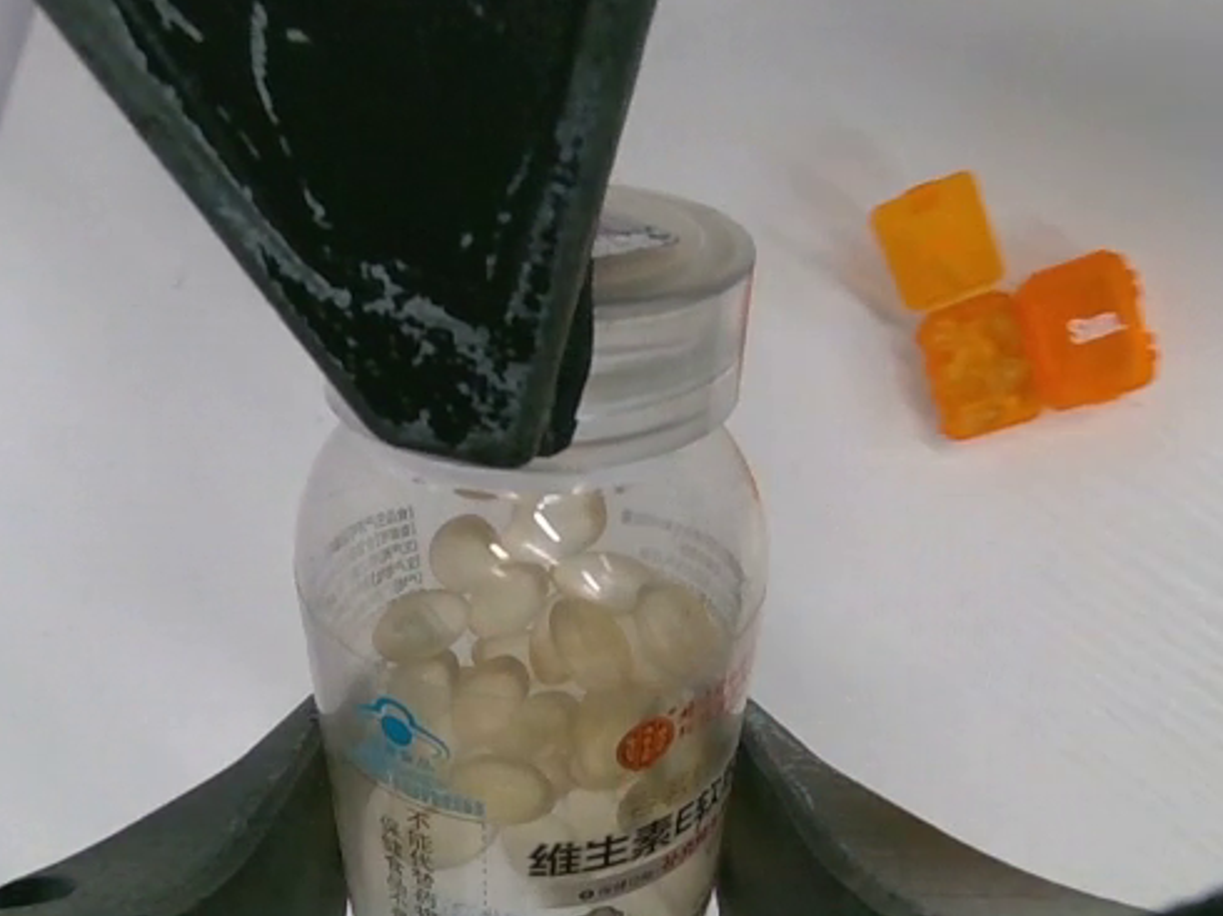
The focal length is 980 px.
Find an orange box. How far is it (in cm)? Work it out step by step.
Pixel: (1091, 353)
Edges: (1069, 264), (1104, 399)
Size in pixels = √((1104 - 1069)² + (399 - 264)²) = 139 px
Real size ≈ 3.9 cm
Depth = focal length × real size / size in pixels = 980 × 3.9 / 139 = 27.5 cm
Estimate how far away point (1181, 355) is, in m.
0.276
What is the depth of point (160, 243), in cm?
48.1
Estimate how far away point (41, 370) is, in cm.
54.0
